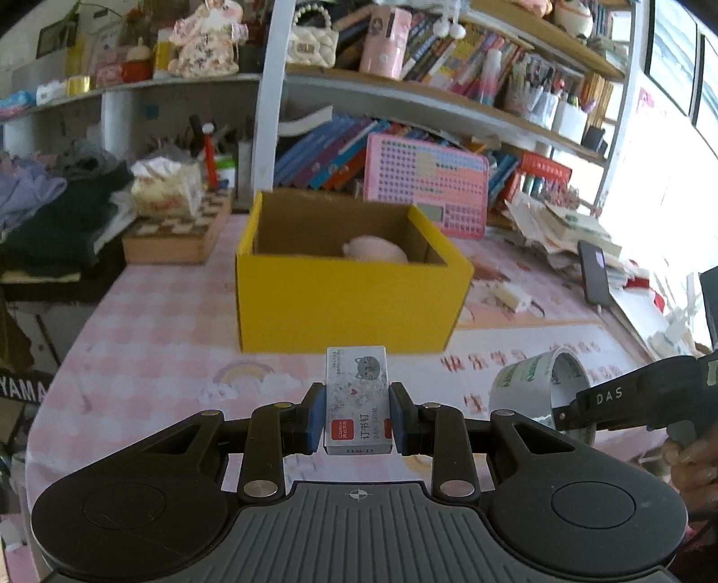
**Hey, which is nearer the camera, the spot at pixel column 228, row 77 or the spot at pixel column 214, row 274? Format: JSON**
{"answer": "spot at pixel column 214, row 274"}

**Estimate the camera's range to the spot at pixel column 637, row 341. (Unit: millimetres) Roughly is fine. Format: JSON**
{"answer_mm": 512}

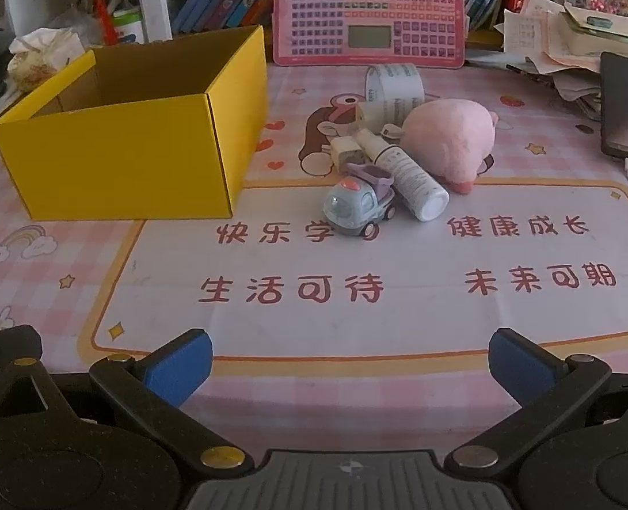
**Hey, which is nearer the camera, the spot at pixel column 193, row 408 or the spot at pixel column 181, row 46? Format: JSON**
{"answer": "spot at pixel column 193, row 408"}

**Estimate the camera's range to the spot at pixel column 574, row 294. (Unit: millimetres) Roughly is fine. Format: JSON**
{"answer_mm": 285}

